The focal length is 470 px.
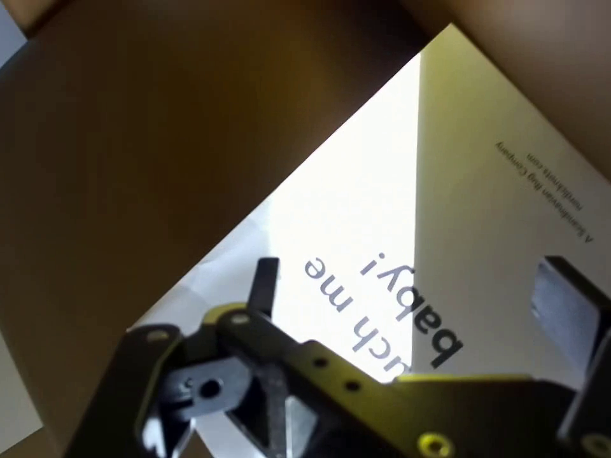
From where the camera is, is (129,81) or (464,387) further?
(129,81)

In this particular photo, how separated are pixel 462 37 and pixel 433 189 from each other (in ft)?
0.325

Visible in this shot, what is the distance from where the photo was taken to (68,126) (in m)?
0.420

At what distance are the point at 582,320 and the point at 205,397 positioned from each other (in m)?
0.105

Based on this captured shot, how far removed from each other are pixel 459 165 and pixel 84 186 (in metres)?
0.304

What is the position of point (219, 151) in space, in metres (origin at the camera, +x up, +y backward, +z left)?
(0.061, -0.369, 0.067)

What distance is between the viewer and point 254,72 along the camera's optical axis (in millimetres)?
387

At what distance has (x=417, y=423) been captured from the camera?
7.3cm

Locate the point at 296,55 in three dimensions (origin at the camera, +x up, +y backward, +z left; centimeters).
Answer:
(14.4, -38.7, 0.7)

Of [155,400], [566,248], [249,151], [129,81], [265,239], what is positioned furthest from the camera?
[129,81]

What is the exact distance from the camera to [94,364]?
0.379 meters

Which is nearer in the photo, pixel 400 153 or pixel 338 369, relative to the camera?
pixel 338 369

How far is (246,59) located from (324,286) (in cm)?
20.9

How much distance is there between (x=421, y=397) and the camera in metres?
0.088

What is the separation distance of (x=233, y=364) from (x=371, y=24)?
0.347 meters

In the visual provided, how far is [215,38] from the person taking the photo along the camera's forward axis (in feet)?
1.334

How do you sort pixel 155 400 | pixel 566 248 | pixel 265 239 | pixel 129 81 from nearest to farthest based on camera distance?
pixel 155 400, pixel 566 248, pixel 265 239, pixel 129 81

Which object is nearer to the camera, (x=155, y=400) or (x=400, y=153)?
(x=155, y=400)

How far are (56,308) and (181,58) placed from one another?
23.6 cm

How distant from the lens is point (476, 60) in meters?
0.291

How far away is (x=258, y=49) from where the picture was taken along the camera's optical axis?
396mm

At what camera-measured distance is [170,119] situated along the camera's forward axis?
15.30 inches

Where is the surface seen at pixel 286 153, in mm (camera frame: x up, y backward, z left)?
(57, -355, 15)
